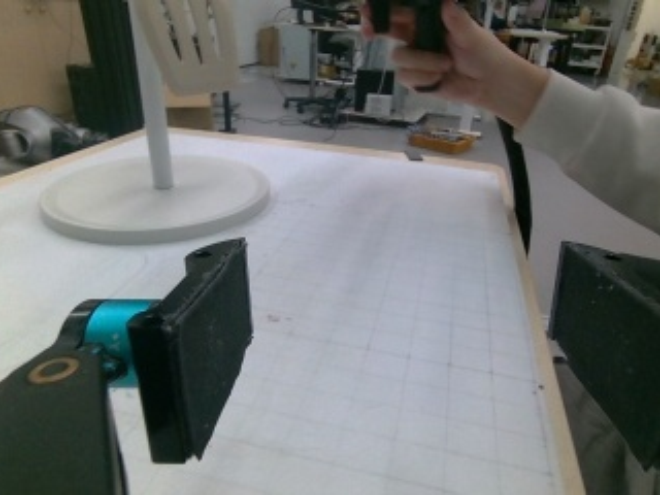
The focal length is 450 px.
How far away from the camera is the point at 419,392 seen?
235 mm

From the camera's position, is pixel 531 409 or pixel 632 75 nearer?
pixel 531 409

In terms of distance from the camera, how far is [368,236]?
1.305 feet

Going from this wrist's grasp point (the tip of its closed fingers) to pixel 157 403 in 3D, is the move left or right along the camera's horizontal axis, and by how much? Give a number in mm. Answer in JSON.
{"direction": "left", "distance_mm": 42}

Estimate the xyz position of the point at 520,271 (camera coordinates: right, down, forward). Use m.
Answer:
(0.154, 0.019, 0.352)

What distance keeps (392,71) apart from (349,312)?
3.437 m

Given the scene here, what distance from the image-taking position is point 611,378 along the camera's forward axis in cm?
7.8

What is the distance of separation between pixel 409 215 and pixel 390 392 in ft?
0.782

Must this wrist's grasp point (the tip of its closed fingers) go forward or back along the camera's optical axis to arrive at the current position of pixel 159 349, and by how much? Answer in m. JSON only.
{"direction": "back", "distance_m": 0.048}

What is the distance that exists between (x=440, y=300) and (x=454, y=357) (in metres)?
0.060

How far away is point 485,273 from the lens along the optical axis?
13.65 inches

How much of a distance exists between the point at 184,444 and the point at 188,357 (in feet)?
0.045

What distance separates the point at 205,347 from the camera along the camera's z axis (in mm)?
74

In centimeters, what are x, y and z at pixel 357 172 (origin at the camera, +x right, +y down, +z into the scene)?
(3.5, -9.2, 55.0)

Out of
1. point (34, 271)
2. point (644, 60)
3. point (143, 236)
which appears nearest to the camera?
point (34, 271)

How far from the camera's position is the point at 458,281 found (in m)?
0.335

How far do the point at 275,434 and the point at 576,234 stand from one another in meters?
2.244

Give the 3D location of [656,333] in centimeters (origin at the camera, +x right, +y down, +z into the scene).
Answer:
(5.2, 1.4, 6.7)

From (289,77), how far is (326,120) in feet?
4.762

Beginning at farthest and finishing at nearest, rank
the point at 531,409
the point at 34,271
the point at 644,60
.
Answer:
the point at 644,60, the point at 34,271, the point at 531,409

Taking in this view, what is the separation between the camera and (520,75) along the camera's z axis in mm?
402

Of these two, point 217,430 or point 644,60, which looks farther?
point 644,60

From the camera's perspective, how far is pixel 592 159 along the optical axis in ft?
1.329

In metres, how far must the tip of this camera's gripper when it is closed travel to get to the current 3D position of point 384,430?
0.129

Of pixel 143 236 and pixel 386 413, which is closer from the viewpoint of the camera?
pixel 386 413

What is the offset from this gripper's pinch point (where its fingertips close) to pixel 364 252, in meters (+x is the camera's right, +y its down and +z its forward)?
(0.012, -0.003, 0.257)

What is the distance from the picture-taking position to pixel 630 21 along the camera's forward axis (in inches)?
184.38
